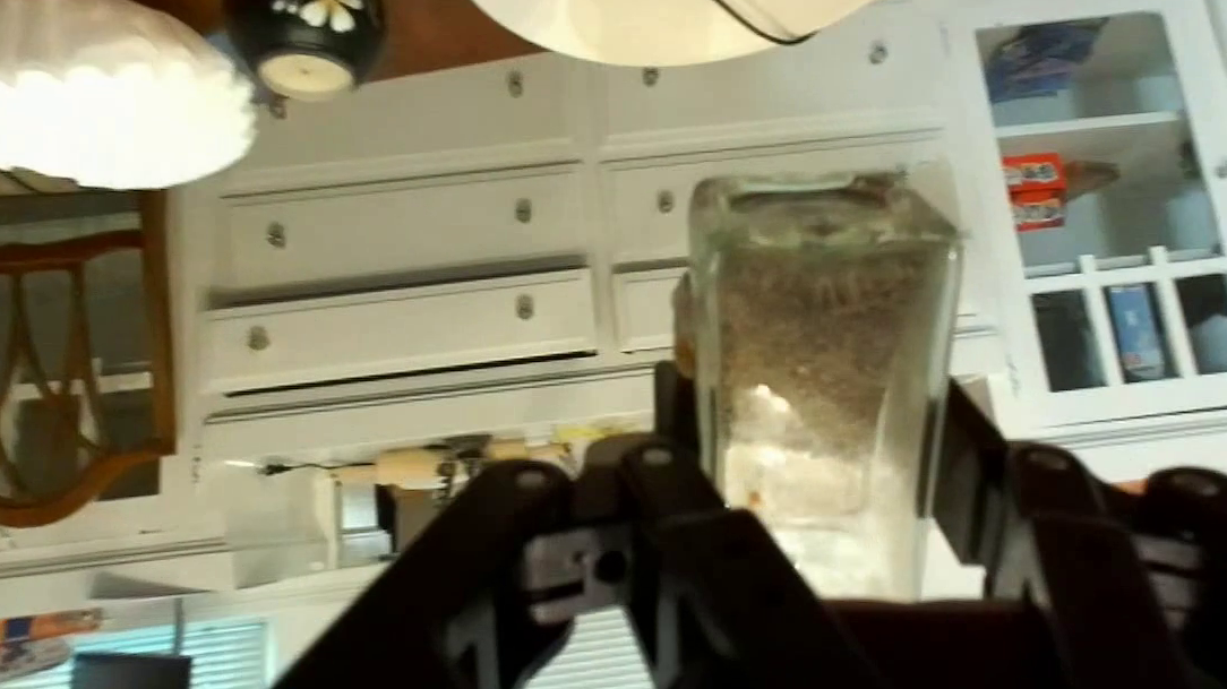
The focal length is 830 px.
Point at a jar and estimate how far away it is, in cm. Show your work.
Position in the image: (822, 336)
Edges: (677, 364), (945, 393)
Size in the image = √((945 - 677)² + (393 - 364)²) = 270 px
True size ≈ 4.7 cm
Depth = focal length × true size / size in the image = 830 × 4.7 / 270 = 14.4 cm
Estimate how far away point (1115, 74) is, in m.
1.591
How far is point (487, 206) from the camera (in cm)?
137.8
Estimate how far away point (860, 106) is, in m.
1.513
